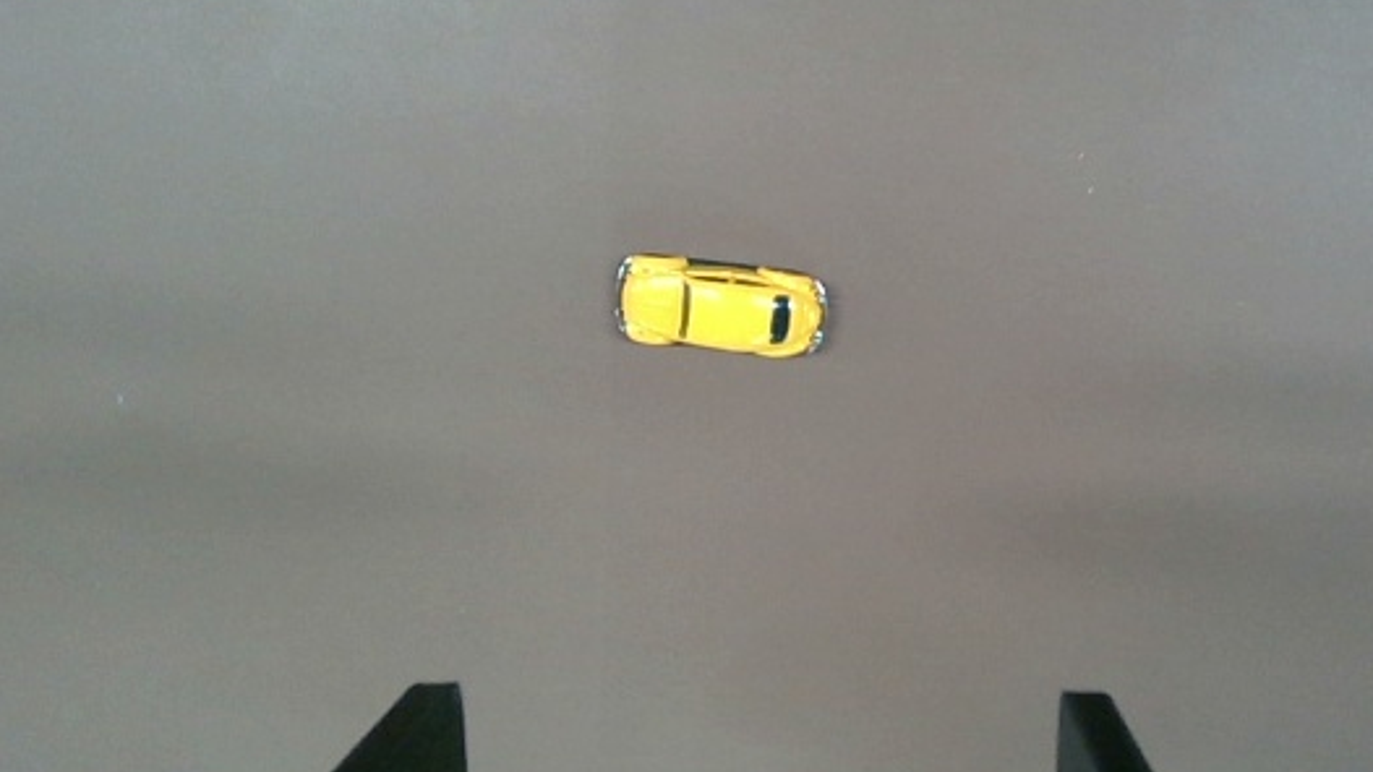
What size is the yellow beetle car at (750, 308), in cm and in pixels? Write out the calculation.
Real span ≈ 11.1 cm
Endpoints: (617, 295), (825, 316)
Span in pixels = sqrt((825 - 617)^2 + (316 - 295)^2) = 209 px
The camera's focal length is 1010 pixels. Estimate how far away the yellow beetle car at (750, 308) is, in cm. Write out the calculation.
Distance = focal length * real span / span in pixels = 1010 * 11.1 / 209 = 53.6 cm
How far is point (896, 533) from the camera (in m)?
0.579
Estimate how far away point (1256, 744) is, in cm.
59.9
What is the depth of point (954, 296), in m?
0.551
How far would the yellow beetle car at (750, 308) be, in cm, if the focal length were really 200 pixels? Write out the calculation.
Distance = focal length * real span / span in pixels = 200 * 11.1 / 209 = 10.6 cm
